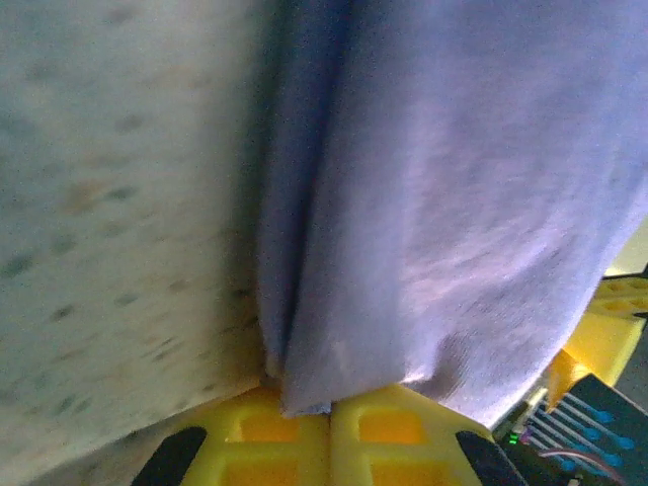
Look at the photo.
How far does the camera sit from the spot at (576, 414) in mm? Format: JSON
Answer:
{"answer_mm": 648}
Distance, the spot at (591, 51) to the spot at (436, 184) in mm? Format: JSON
Answer:
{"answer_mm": 49}
How far does the spot at (436, 184) lie from the point of view of this shot in mm? Format: JSON
Answer:
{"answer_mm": 76}
How far away does the spot at (393, 258) sit from the point where this was shot in mm? Format: JSON
Answer:
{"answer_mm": 73}
